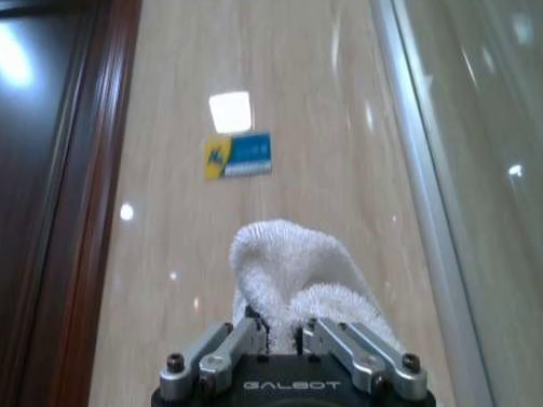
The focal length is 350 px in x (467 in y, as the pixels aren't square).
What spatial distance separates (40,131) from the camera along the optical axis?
777 mm

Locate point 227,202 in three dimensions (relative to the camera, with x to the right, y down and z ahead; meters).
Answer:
(-0.070, -0.002, 0.552)

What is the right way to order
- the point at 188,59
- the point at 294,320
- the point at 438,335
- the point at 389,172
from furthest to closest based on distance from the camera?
1. the point at 188,59
2. the point at 389,172
3. the point at 438,335
4. the point at 294,320

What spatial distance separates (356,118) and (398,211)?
0.471 feet

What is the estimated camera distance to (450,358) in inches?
17.56

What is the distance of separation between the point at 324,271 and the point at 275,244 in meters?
0.03

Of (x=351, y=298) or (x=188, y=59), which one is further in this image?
(x=188, y=59)

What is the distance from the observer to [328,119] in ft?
1.96

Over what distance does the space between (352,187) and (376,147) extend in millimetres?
69

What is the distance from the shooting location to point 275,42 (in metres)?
0.67

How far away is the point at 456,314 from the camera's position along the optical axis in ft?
1.50

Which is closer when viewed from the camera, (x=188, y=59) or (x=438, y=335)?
(x=438, y=335)

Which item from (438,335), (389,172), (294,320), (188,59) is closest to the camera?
(294,320)

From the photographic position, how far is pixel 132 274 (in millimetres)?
517

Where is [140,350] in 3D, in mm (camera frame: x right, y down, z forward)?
(-182, 153, 480)

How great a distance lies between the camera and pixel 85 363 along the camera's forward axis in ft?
1.53

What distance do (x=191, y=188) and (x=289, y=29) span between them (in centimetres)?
31.1

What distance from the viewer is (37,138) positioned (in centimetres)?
77.3

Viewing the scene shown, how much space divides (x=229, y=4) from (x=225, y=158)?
0.28 metres

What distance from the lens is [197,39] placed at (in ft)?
2.24

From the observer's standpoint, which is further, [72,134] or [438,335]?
[72,134]

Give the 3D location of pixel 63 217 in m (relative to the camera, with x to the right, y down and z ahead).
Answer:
(-0.436, 0.022, 0.713)

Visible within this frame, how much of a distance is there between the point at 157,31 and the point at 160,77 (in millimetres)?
91
